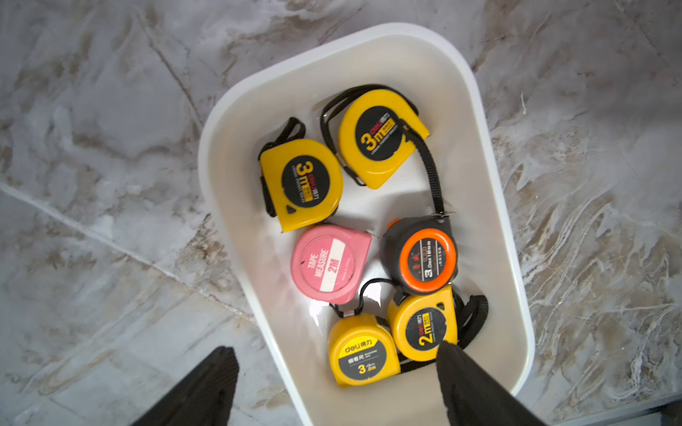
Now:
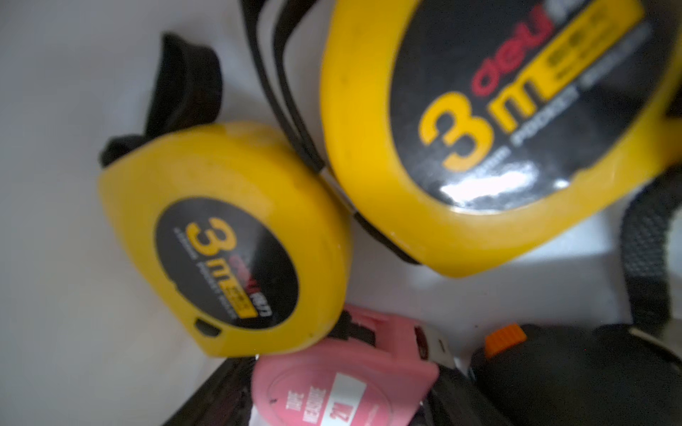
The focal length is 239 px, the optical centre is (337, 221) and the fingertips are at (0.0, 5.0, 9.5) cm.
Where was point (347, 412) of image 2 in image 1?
[336, 265]
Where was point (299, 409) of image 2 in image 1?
[314, 266]
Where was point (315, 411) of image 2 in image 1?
[321, 267]
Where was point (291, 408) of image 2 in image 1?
[310, 266]
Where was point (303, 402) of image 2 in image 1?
[317, 261]
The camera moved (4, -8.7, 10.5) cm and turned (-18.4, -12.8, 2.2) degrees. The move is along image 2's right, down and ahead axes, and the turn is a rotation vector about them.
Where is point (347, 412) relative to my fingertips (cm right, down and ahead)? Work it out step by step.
In image 1: (336, 265)
Lens distortion: small
Corrected for the turn = (336, 265) rotated by (18.4, 12.8, -2.2) degrees = (391, 186)
Disparity in y = 186 − 412 = -226 px
Pixels from centre = 186 − 221 = -35 px
Depth = (focal length × move down − pixels from centre × move ahead) ÷ disparity = (239 × (-8.7) − (-35) × 10.5) ÷ (-226) = (-2079.3 − (-367.5)) ÷ (-226) = -1711.8 ÷ (-226) = 7.6 cm
Right of the camera ≈ 0.3 cm
Down from the camera ≈ 5.6 cm
From the fingertips = (right, down, depth) − fingertips = (0.3, 5.6, 7.6) − (0.0, 5.0, 9.5) = (0.3, 0.6, -1.9) cm
Would the fingertips close on that exact spot? yes
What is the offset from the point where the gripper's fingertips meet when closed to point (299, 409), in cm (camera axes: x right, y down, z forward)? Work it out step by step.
In image 1: (314, 266)
Lens distortion: small
Corrected for the turn = (314, 266) rotated by (18.4, 12.8, -2.2) degrees = (368, 188)
Disparity in y = 188 − 409 = -221 px
Pixels from centre = 188 − 221 = -33 px
Depth = (focal length × move down − pixels from centre × move ahead) ÷ disparity = (239 × (-8.7) − (-33) × 10.5) ÷ (-221) = (-2079.3 − (-346.5)) ÷ (-221) = -1732.8 ÷ (-221) = 7.8 cm
Right of the camera ≈ -1.2 cm
Down from the camera ≈ 5.7 cm
From the fingertips = (right, down, depth) − fingertips = (-1.2, 5.7, 7.8) − (0.0, 5.0, 9.5) = (-1.2, 0.7, -1.7) cm
Would the fingertips close on that exact spot? yes
